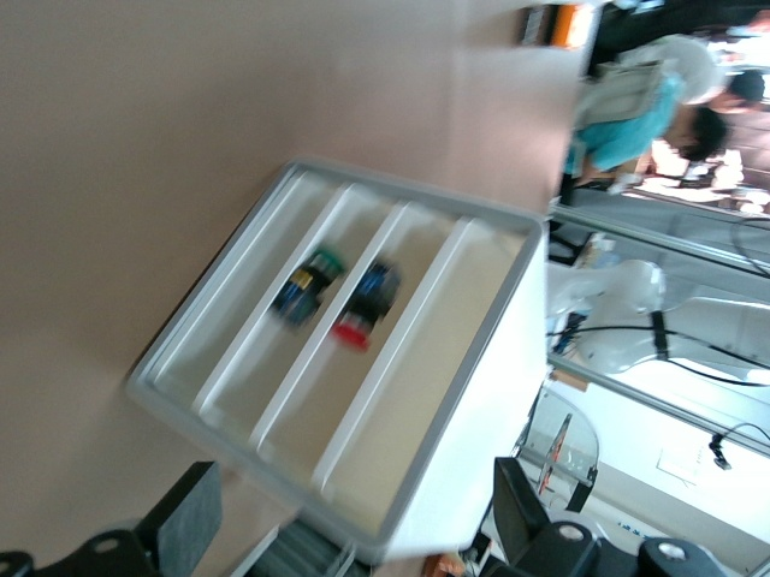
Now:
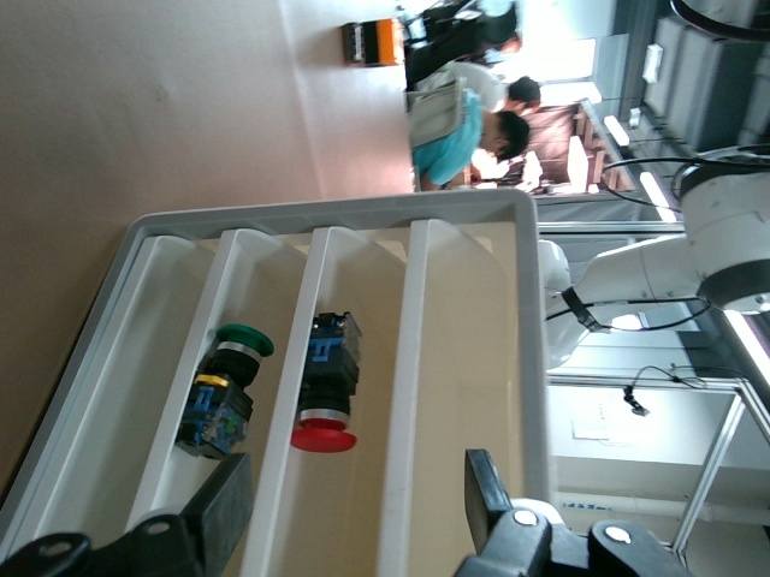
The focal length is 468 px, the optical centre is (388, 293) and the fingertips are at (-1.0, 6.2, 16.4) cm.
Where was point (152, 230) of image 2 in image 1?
[303, 166]
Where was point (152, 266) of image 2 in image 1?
[294, 191]
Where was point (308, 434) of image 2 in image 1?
[341, 334]
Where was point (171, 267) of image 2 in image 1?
[306, 196]
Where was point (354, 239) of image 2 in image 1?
[422, 217]
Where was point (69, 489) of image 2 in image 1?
[205, 320]
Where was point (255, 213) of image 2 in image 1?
[368, 175]
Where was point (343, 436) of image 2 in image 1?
[361, 344]
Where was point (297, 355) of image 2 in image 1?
[351, 283]
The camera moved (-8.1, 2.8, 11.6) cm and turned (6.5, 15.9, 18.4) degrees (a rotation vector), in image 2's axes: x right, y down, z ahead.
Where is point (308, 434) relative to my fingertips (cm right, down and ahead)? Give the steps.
In image 1: (341, 334)
Lens distortion: small
With the camera's turn undone = (341, 334) rotated by (-6.5, -15.9, -18.4) degrees = (229, 428)
Parallax in x = 229 - 308 = -79 px
Pixels from centre = 229 - 388 = -159 px
Depth = (focal length * move right - pixels from centre * move ahead) / parallax = (468 * (-8.1) - (-159) * 11.6) / (-79) = (-3790.8 - (-1844.4)) / (-79) = -1946.4 / (-79) = 24.6 cm
Right of the camera = (x - centre x) * depth / focal length = (308 - 388) * 24.6 / 468 = -4.2 cm
Down from the camera = (y - centre y) * depth / focal length = (434 - 293) * 24.6 / 468 = 7.4 cm
From the fingertips = (right, down, depth) - fingertips = (-4.2, 7.4, 24.6) - (-1.0, 6.2, 16.4) = (-3.2, 1.2, 8.2) cm
Is that point where the fingertips would close? no
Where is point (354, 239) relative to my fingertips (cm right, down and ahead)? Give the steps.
In image 1: (422, 217)
Lens distortion: small
With the camera's turn undone = (422, 217) rotated by (-6.5, -15.9, -18.4) degrees = (275, 283)
Parallax in x = 275 - 354 = -79 px
Pixels from centre = 275 - 388 = -113 px
Depth = (focal length * move right - pixels from centre * move ahead) / parallax = (468 * (-8.1) - (-113) * 11.6) / (-79) = (-3790.8 - (-1310.8)) / (-79) = -2480 / (-79) = 31.4 cm
Right of the camera = (x - centre x) * depth / focal length = (354 - 388) * 31.4 / 468 = -2.3 cm
Down from the camera = (y - centre y) * depth / focal length = (239 - 293) * 31.4 / 468 = -3.6 cm
From the fingertips = (right, down, depth) - fingertips = (-2.3, -3.6, 31.4) - (-1.0, 6.2, 16.4) = (-1.3, -9.8, 15.0) cm
Is that point where the fingertips would close? no
